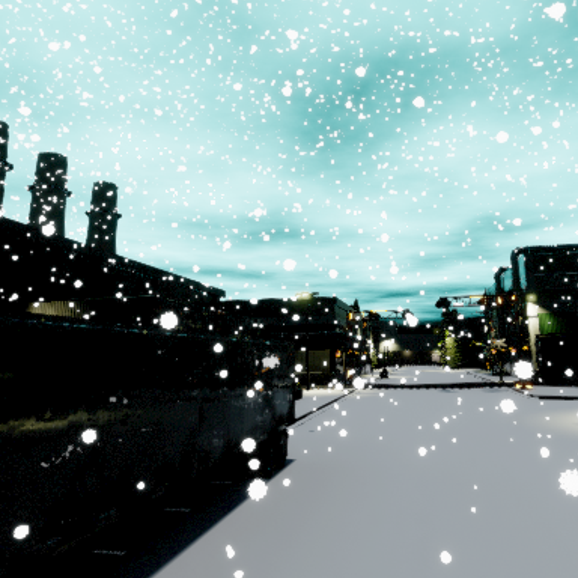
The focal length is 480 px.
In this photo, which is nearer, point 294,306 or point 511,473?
point 511,473

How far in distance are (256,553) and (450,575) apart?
136 inches

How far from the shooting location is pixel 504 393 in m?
42.1

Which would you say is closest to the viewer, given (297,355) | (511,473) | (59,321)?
(59,321)

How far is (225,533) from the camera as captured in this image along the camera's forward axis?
33.5 ft

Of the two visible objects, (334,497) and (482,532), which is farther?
(334,497)

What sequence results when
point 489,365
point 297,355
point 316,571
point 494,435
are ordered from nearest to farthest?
1. point 316,571
2. point 494,435
3. point 297,355
4. point 489,365

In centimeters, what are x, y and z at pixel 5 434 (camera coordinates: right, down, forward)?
(-309, 159, 579)

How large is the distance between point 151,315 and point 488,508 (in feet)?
60.9

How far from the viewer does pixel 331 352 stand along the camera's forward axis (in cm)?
5708

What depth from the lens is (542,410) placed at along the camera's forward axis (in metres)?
29.0

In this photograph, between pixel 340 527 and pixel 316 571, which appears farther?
pixel 340 527

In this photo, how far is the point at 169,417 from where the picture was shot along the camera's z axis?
30.1ft

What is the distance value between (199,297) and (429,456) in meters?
36.1

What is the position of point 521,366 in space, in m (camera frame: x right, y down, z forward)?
(2.09, 0.69, 4.15)

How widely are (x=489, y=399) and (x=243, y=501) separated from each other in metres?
30.0

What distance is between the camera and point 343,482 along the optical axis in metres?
13.8

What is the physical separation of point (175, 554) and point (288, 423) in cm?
757

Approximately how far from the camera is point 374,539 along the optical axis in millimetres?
9429

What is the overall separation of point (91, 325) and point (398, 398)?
3671 cm

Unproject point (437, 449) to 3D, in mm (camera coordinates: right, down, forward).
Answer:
(5665, 6029, 18018)

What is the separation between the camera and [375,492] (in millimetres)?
12624

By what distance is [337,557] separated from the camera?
870 centimetres
